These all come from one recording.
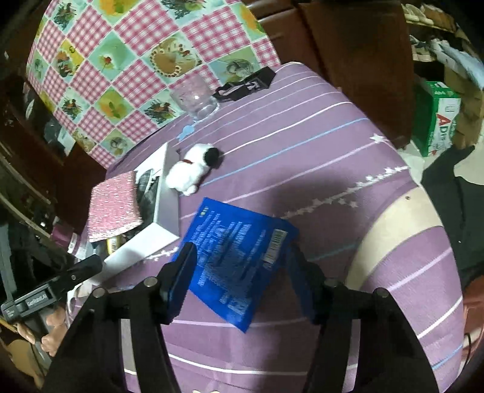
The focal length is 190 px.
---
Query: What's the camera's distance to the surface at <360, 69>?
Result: 35.4 centimetres
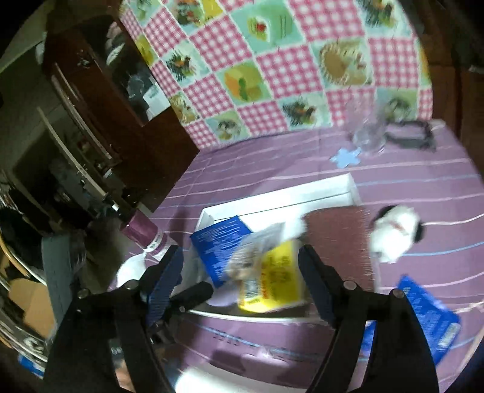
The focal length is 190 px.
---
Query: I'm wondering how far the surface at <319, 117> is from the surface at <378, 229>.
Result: 35.0 centimetres
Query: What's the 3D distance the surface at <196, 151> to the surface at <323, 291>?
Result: 73.3 centimetres
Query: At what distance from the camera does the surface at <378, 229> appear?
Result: 16.8 centimetres
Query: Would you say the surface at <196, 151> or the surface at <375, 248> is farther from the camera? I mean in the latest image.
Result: the surface at <196, 151>
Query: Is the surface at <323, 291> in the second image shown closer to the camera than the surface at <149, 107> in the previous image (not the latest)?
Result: yep
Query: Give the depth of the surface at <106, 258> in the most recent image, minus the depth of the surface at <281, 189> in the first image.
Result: 170.7 centimetres
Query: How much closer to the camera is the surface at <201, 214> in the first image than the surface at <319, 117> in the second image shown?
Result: 20.2 centimetres
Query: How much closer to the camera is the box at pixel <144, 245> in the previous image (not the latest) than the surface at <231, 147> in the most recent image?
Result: 38.7 centimetres
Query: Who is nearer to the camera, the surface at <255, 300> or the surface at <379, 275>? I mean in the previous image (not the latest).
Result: the surface at <379, 275>
